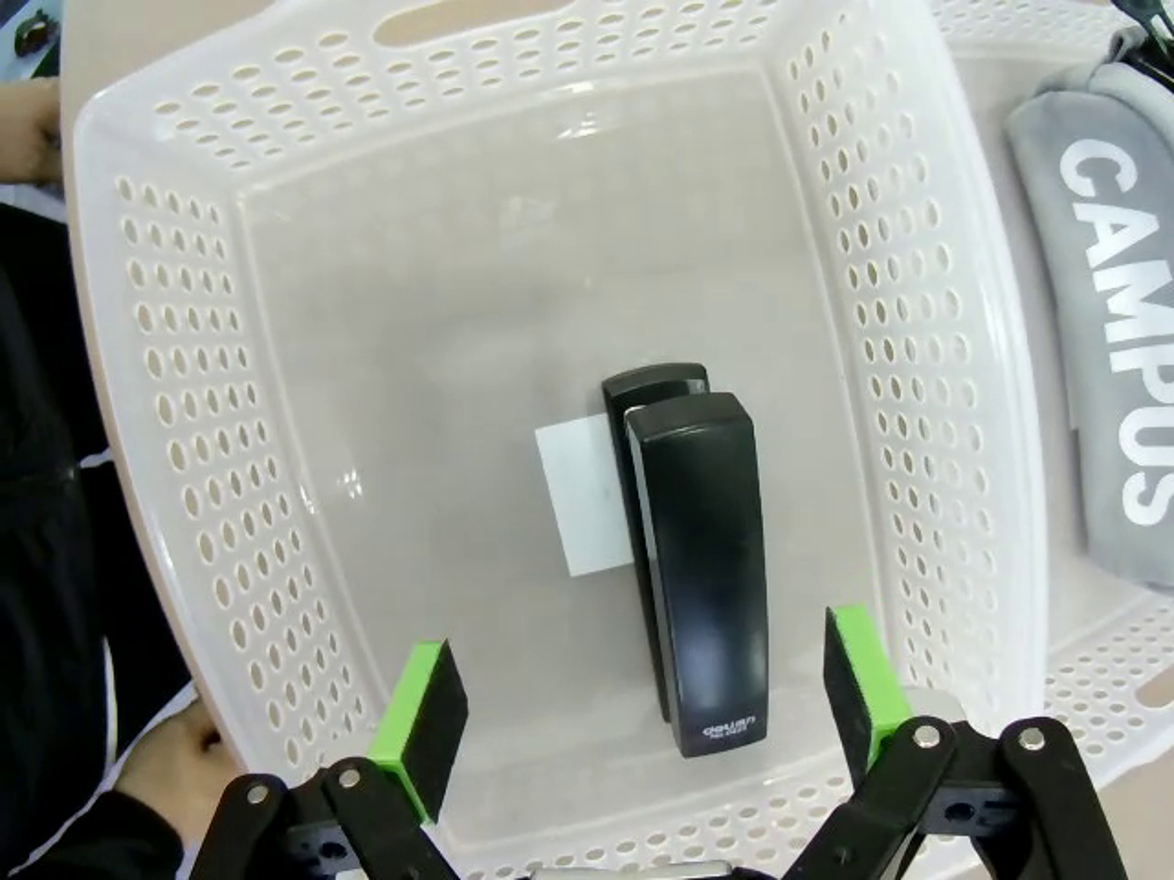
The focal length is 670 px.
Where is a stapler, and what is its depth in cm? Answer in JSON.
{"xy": [692, 589], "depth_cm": 16.3}
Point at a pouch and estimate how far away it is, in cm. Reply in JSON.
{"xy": [1114, 340], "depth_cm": 19.4}
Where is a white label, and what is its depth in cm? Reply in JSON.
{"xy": [582, 495], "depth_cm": 21.2}
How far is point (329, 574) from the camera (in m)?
0.202
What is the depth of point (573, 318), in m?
0.204
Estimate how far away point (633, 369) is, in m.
0.207
